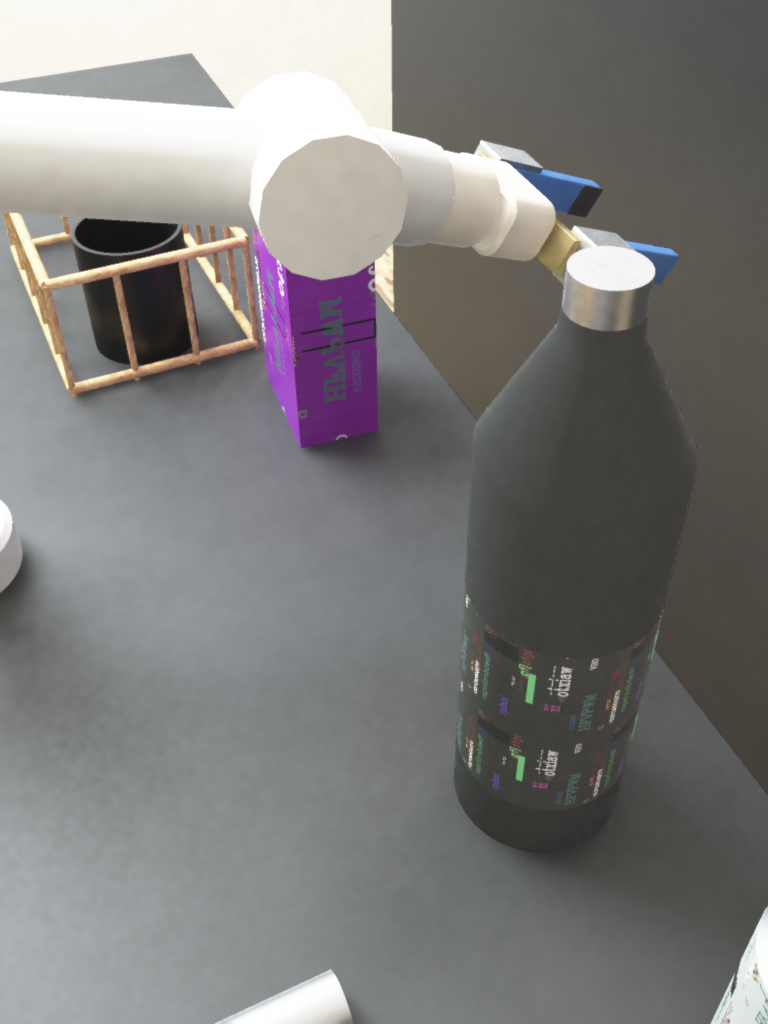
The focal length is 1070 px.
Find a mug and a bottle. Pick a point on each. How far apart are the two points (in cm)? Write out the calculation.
Mug: pixel (140, 288), depth ≈ 82.2 cm
Bottle: pixel (569, 562), depth ≈ 40.4 cm
Gap in the image plane ≈ 32.0 cm
Depth gap = 82.2 − 40.4 = 41.8 cm
Total distance = √(gap in the image plane² + depth gap²) = √(32.0² + 41.8²) = 52.6 cm
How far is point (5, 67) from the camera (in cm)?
251.6
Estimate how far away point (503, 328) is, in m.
1.397
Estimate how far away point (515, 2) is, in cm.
114.7
